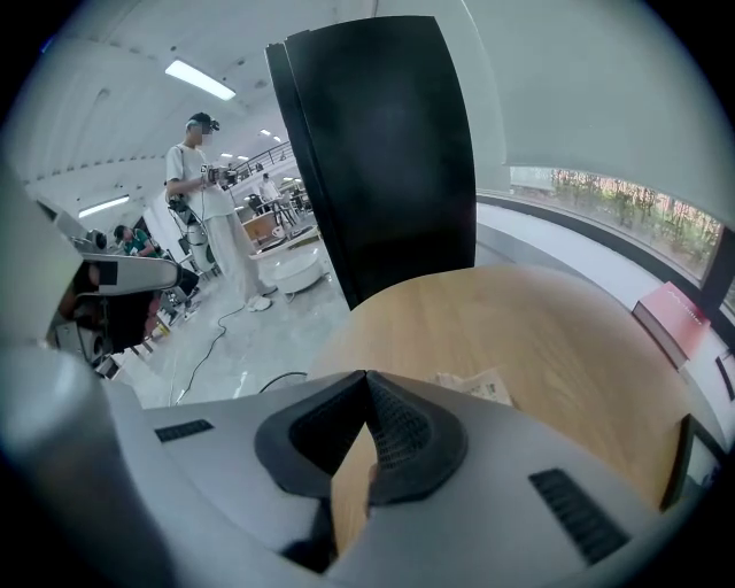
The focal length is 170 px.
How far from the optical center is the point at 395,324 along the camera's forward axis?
0.821ft

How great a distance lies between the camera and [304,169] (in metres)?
0.319

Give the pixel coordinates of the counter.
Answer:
[574, 333]

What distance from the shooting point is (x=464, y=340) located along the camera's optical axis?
0.195 m

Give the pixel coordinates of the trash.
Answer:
[477,385]

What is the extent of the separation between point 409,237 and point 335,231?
17.7 cm

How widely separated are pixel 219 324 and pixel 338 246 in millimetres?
1678

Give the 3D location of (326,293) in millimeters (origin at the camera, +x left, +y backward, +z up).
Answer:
(315, -1298, -20)

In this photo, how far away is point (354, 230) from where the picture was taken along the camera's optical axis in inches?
15.58

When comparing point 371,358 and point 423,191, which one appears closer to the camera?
point 371,358

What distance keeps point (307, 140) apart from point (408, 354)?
43.6 cm

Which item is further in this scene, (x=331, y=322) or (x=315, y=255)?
(x=315, y=255)

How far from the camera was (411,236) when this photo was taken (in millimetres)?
406

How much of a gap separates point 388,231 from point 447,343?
292mm

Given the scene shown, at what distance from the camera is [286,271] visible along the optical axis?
1.373 meters

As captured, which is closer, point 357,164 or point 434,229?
point 357,164

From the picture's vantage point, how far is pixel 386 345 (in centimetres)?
22.4

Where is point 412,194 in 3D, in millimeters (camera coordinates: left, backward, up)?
(-99, -353, 214)

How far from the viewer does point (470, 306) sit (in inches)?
9.41
